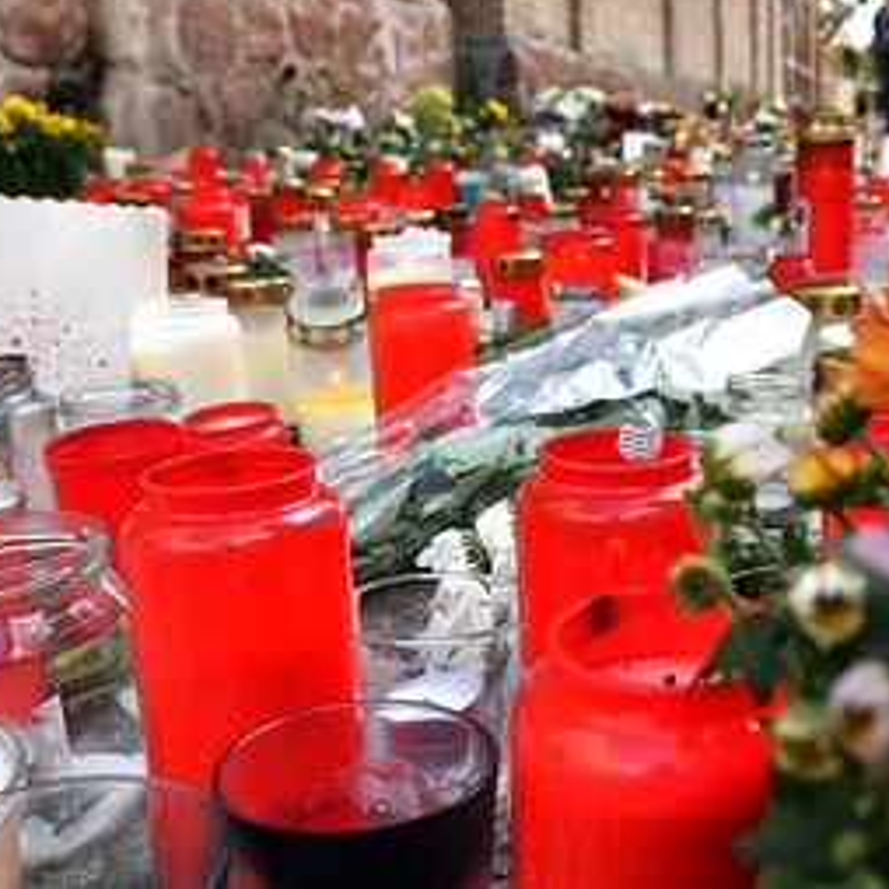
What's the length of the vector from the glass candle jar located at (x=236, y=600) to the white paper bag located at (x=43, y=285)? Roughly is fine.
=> 389 millimeters
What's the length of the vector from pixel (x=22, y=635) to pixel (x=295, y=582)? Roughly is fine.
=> 107 millimeters
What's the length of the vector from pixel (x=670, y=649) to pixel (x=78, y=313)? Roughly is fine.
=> 518 millimeters
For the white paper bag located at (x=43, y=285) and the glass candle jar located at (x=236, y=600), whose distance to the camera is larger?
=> the white paper bag
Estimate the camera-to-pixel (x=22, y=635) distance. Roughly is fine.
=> 552 millimeters
